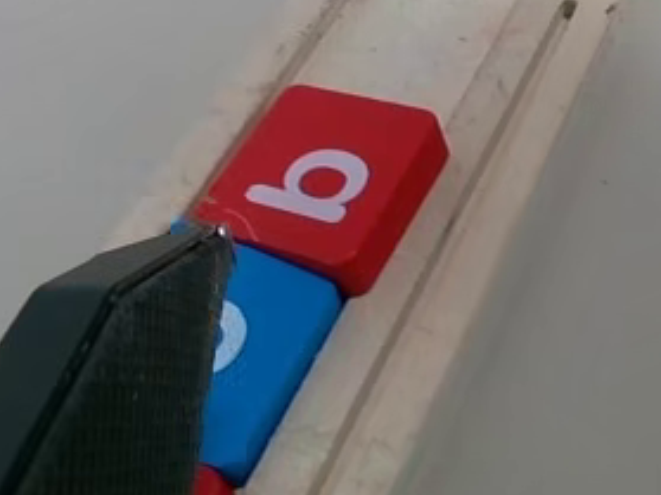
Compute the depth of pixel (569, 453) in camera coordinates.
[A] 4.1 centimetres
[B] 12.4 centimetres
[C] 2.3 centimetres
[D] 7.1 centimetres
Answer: [B]
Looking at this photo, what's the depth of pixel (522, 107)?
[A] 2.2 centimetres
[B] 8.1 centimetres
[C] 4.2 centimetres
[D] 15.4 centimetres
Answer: [D]
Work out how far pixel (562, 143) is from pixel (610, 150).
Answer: 0.8 centimetres
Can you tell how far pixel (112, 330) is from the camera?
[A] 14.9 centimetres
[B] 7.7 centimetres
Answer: [B]
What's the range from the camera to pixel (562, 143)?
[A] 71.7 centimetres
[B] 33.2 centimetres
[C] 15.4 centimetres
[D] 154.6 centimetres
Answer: [C]
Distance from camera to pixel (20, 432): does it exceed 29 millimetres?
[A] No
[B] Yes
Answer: [B]
